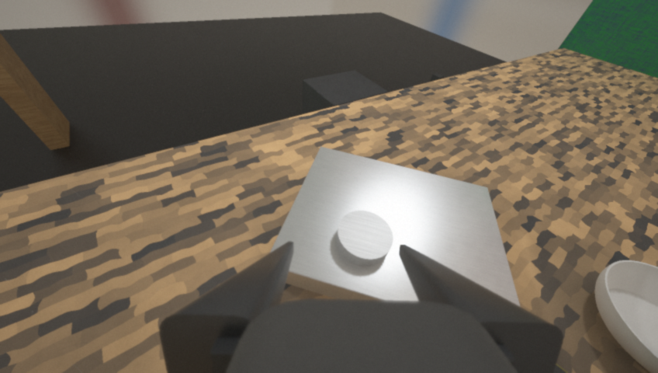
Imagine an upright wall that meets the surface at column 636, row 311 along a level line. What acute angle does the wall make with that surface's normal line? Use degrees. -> 0
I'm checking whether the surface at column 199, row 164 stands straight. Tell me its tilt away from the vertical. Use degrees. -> 90
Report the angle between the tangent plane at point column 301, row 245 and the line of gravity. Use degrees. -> 90
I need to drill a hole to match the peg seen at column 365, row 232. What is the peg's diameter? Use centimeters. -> 4.4
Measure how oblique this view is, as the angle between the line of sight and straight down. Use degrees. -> 43
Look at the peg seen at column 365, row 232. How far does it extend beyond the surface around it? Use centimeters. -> 1.2
